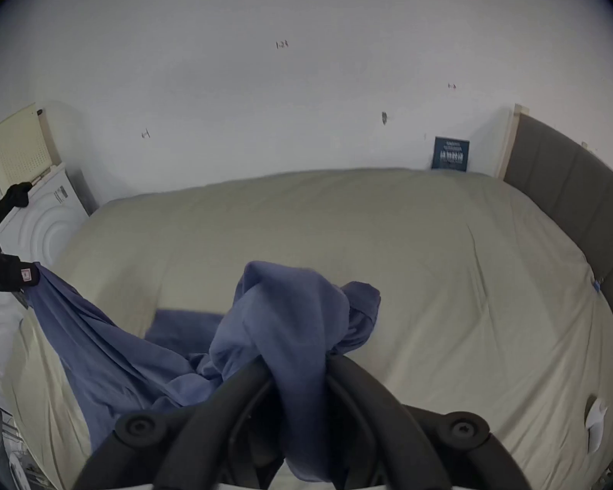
By what amount is the surface at (280, 186) deeper than the surface at (406, 293)? Say it as you would aloud. Answer: Three hundred thirty-eight millimetres
How far away does the surface at (258, 247) sit from the point where this was shot? Say it as you would aloud. Answer: Four hundred eighty-three millimetres
Find the distance between the surface at (458, 189) and the camera. Say it as you would aloud. Answer: Six hundred four millimetres
Please verify whether the lens is less than 300 millimetres from the surface at (148, 237). Return a boolean. Answer: False
From this vantage point, how far off is the surface at (176, 87)? Say it as you would aloud. Answer: Five hundred eighty-nine millimetres
What is the true 3D distance from the surface at (280, 186) to the surface at (406, 293)? Say it as you would aloud. Answer: Five hundred eleven millimetres
How distant is the surface at (148, 237) from the surface at (206, 231)? Say it as you would aloud. Answer: Two hundred twenty-one millimetres
